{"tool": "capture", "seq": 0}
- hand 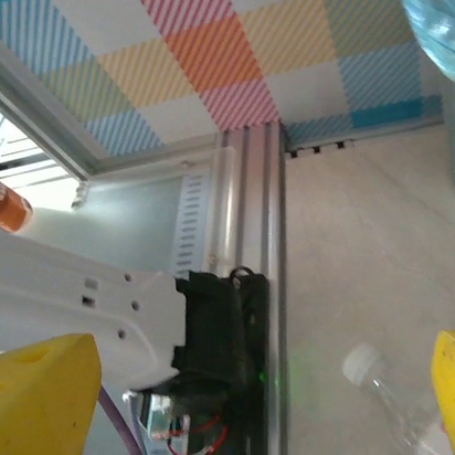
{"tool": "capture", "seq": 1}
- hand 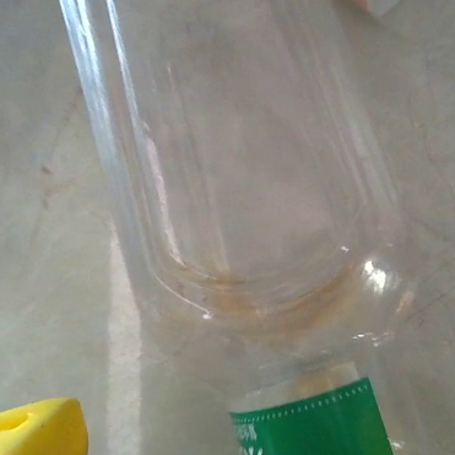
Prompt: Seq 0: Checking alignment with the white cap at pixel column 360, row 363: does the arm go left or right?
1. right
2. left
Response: 1

